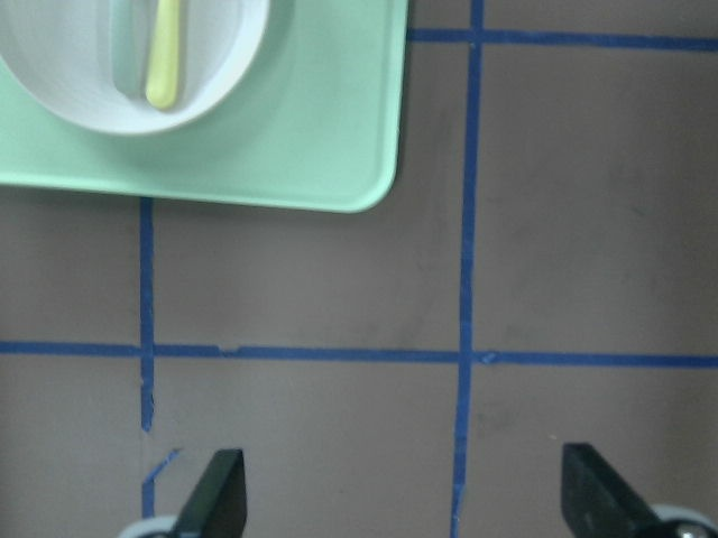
Say the depth of the surface at (x=587, y=76). It's about 15.2 in away.
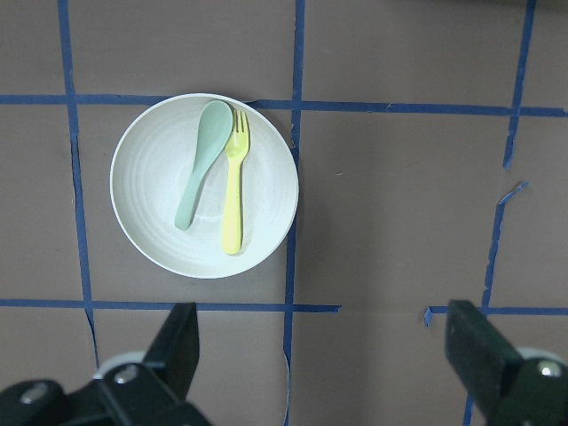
Say the depth of the surface at (x=23, y=163). It's about 17.9 in away.
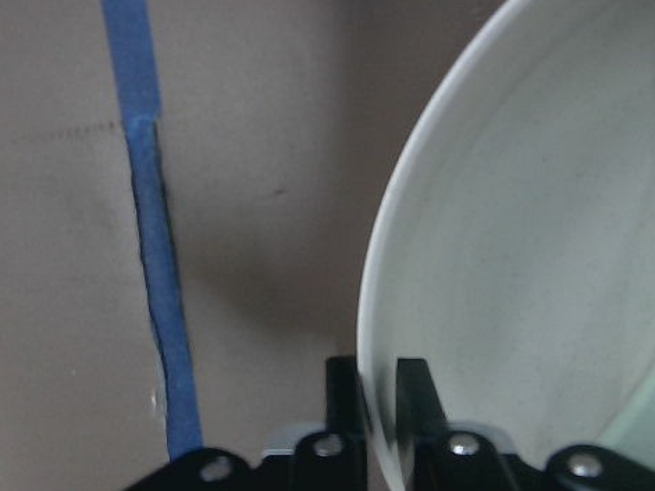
Say the depth of the surface at (x=2, y=397). It's about 6.9 in away.
